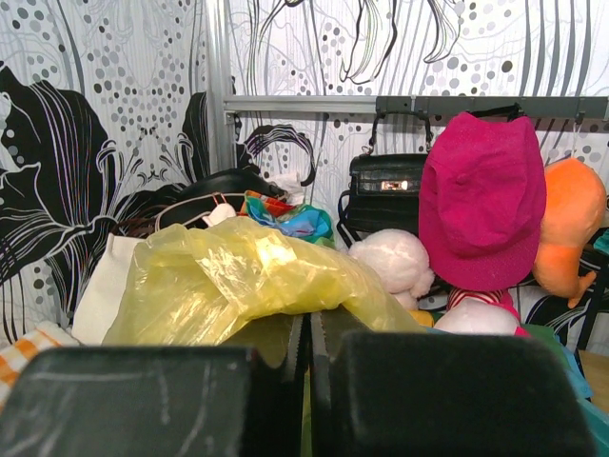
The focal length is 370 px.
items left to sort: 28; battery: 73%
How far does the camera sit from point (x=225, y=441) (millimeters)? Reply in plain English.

The depth is 29 mm.

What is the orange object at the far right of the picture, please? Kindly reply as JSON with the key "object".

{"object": "soft toy"}

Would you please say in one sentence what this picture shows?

The picture shows a robot's gripper in front of a crumpled yellow plastic bag, with a cap, handbags and plush toys piled behind it.

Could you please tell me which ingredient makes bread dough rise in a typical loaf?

Yeast.

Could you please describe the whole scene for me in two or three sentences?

A mixed pile of belongings, including bags, a bright pink cap and soft toys, sits in front of a white wall covering with black and grey patterns. A translucent yellow plastic bag lies in the middle, and two dark gripper fingers reach in from the bottom edge. A metal rail runs across the background above the pile.

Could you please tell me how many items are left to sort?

There are 28 items left to sort.

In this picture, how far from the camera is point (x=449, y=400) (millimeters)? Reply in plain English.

Depth: 30 mm.

